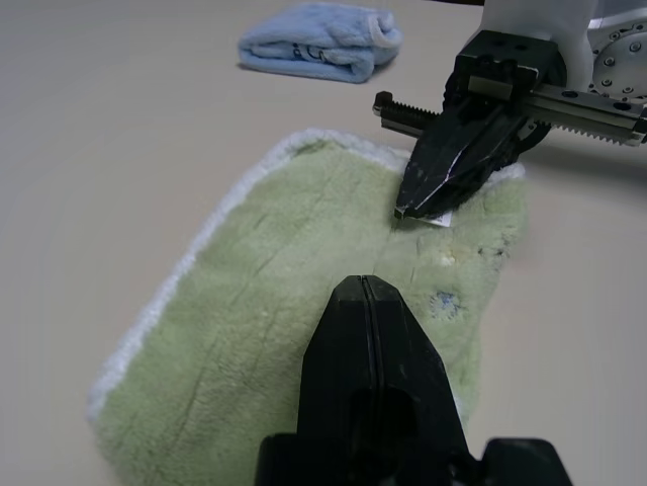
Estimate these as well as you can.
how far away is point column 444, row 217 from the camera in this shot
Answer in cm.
18.7 cm
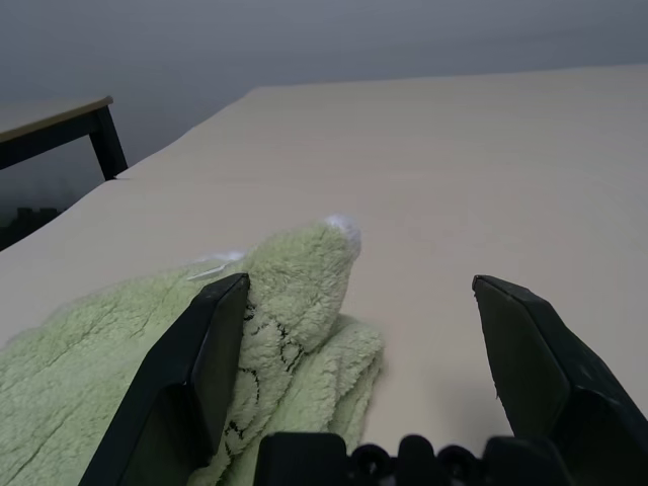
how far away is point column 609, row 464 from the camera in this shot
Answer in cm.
7.0 cm
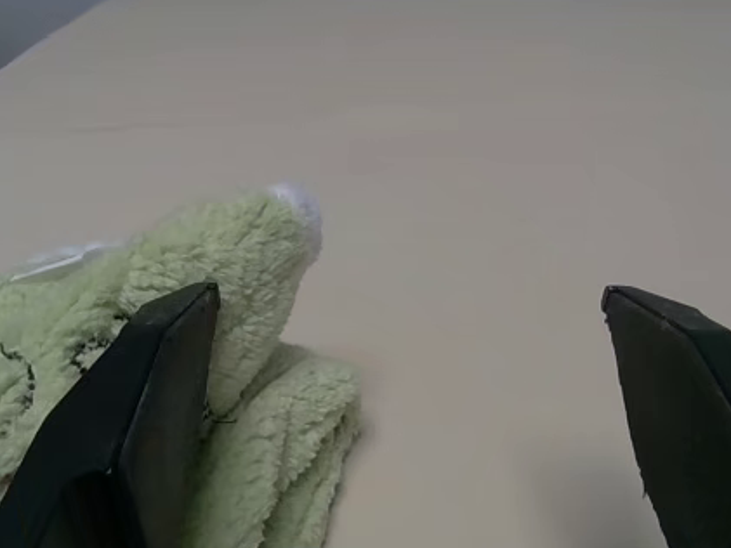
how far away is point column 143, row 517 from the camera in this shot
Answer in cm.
8.3 cm
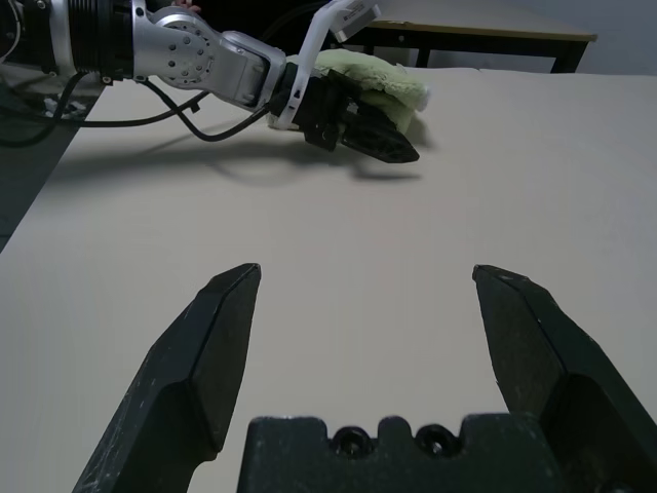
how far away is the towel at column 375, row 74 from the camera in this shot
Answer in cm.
41.9 cm
